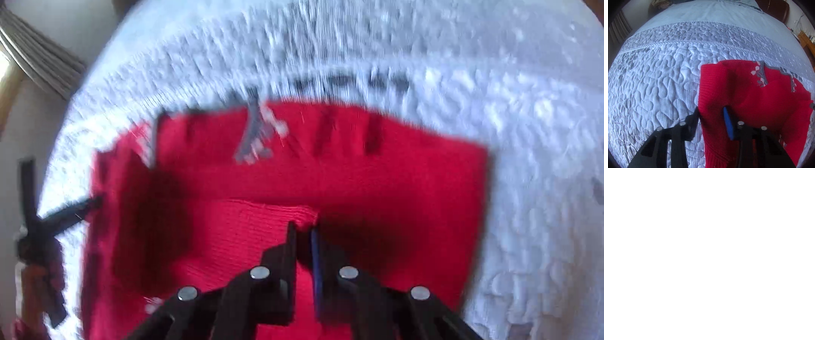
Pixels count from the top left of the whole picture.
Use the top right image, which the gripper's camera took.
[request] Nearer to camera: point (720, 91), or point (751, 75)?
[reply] point (720, 91)
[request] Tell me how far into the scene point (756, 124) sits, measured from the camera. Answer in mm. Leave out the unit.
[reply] 111
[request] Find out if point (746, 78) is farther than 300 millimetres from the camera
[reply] nope
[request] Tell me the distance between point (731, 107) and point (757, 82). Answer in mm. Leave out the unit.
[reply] 83
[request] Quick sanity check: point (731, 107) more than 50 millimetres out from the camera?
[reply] yep
